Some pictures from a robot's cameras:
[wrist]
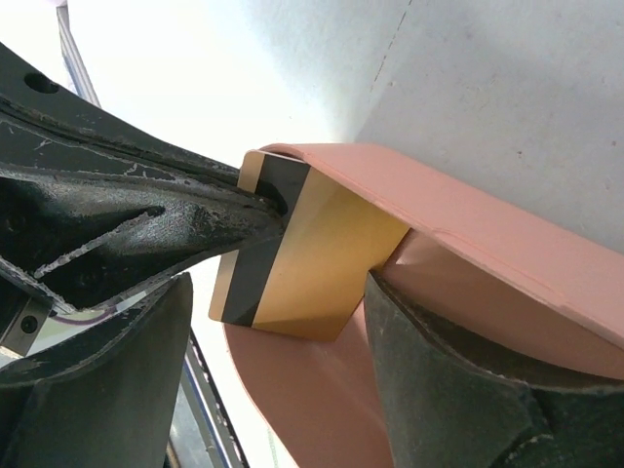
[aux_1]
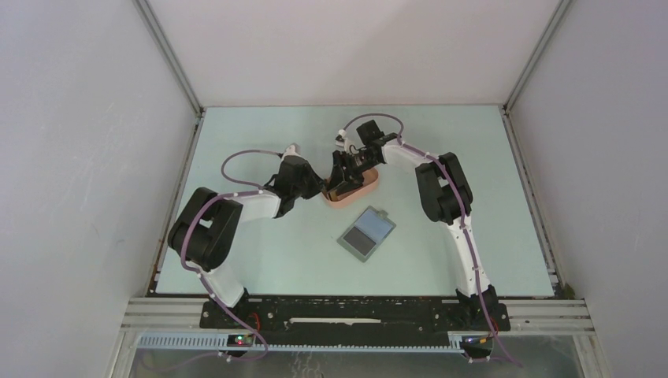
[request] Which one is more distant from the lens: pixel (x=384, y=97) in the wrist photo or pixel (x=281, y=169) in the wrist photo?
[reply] Pixel (x=384, y=97) in the wrist photo, by depth.
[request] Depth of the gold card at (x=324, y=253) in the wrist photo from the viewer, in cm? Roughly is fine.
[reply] It's 14 centimeters away.
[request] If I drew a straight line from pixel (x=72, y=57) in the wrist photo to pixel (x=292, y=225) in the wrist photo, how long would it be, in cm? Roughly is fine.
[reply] Straight line: 59 centimeters.
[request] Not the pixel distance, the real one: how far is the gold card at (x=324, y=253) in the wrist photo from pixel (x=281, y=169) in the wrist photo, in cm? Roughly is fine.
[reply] Estimated: 4 centimeters.
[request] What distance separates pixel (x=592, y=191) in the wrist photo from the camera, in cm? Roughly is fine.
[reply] The depth is 10 centimeters.
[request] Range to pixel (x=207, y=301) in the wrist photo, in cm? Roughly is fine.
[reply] Pixel (x=207, y=301) in the wrist photo sits about 36 centimeters away.
